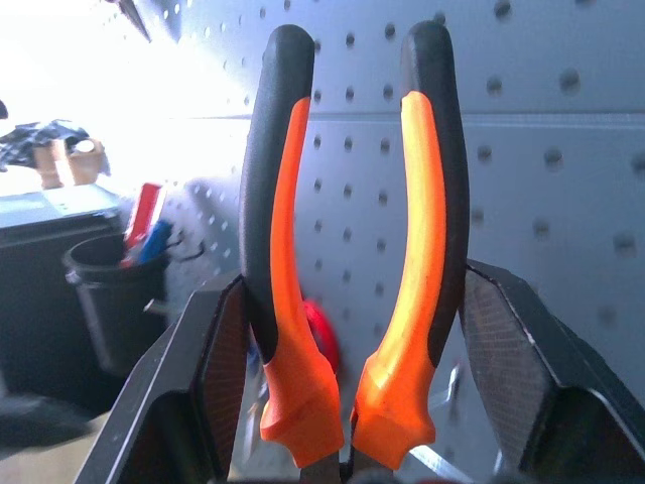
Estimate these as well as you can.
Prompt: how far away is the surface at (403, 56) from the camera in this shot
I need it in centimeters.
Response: Looks like 9.5 cm.

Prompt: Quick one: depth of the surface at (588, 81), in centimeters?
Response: It's roughly 12.0 cm from the lens.

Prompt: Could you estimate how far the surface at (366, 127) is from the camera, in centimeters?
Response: The depth is 18.9 cm.

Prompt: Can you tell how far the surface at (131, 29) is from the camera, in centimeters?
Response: Close to 40.5 cm.

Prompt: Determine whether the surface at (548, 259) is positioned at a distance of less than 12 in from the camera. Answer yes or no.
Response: yes

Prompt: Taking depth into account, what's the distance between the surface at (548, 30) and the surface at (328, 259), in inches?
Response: That's roughly 5.8 in.

